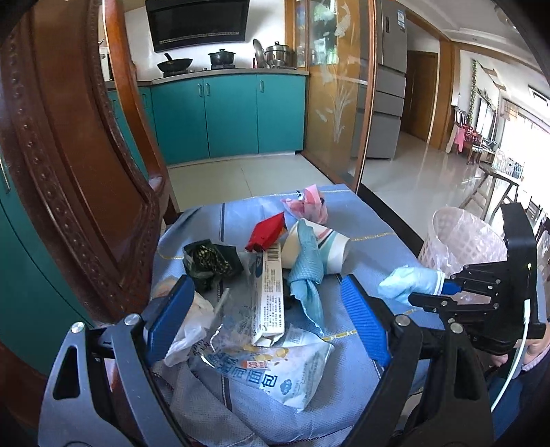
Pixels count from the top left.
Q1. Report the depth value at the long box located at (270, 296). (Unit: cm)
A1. Around 21.6 centimetres.

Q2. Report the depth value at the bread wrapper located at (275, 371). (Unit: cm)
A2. Around 14.9 centimetres.

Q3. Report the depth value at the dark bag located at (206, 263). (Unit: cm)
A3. Around 25.4 centimetres.

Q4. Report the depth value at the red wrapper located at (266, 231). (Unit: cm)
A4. Around 27.1 centimetres.

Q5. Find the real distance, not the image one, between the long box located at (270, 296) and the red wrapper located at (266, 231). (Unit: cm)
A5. Straight line: 8.7 centimetres.

